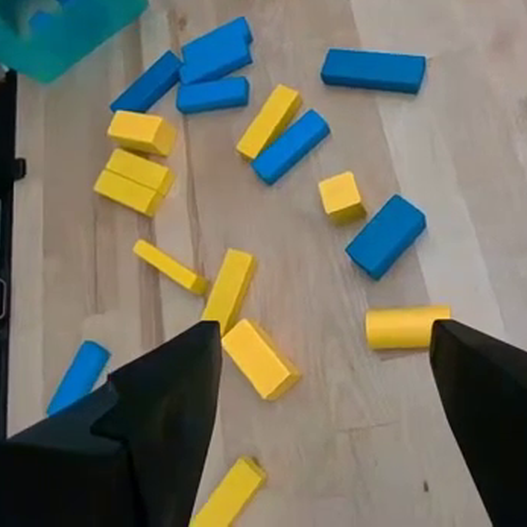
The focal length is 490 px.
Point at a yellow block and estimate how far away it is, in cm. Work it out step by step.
Position in the image: (278, 110)
Edge pixels: (246, 158), (292, 90)
Apparent size = √((292 - 246)² + (158 - 90)²) = 82 px
Real size ≈ 7.6 cm
Depth = focal length · real size / apparent size = 490 · 7.6 / 82 = 45.4 cm
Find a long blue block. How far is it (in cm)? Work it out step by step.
Position in the image: (302, 137)
Edge pixels: (258, 176), (321, 119)
Apparent size = √((321 - 258)² + (176 - 119)²) = 85 px
Real size ≈ 7.6 cm
Depth = focal length · real size / apparent size = 490 · 7.6 / 85 = 43.8 cm
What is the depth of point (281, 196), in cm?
44.6
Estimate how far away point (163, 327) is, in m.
0.449
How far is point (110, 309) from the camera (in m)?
0.473
